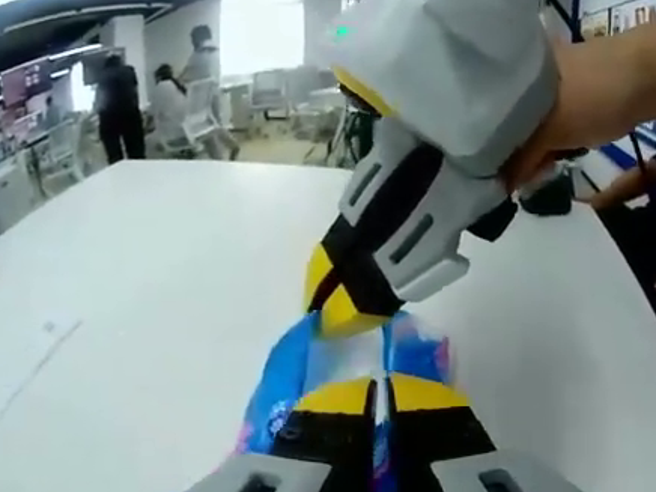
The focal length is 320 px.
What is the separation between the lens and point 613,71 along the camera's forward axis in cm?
7.5

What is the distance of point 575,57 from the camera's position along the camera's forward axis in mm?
85

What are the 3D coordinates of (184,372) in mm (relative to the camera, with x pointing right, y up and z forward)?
(-113, -95, 212)

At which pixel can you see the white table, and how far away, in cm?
[115,298], 28.5 cm

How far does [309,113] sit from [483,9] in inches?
91.12

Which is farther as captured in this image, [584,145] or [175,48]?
[175,48]

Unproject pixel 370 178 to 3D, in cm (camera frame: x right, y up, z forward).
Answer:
(2.2, 3.5, 16.3)

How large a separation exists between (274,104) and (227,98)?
2.261 feet

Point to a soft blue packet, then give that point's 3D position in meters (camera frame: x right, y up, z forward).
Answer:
[420, 346], at (0.052, -0.059, 0.172)

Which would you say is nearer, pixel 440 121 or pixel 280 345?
pixel 440 121

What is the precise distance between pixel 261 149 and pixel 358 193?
3575 millimetres

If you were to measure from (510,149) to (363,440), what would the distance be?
0.334ft

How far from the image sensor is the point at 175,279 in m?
0.311

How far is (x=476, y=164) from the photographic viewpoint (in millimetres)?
95

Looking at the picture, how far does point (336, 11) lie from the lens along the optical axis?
12.011 ft

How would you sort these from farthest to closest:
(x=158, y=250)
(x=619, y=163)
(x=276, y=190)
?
(x=619, y=163) → (x=276, y=190) → (x=158, y=250)

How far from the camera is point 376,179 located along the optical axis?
0.159m

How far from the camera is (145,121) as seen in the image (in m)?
2.526

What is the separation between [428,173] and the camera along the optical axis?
0.141 m
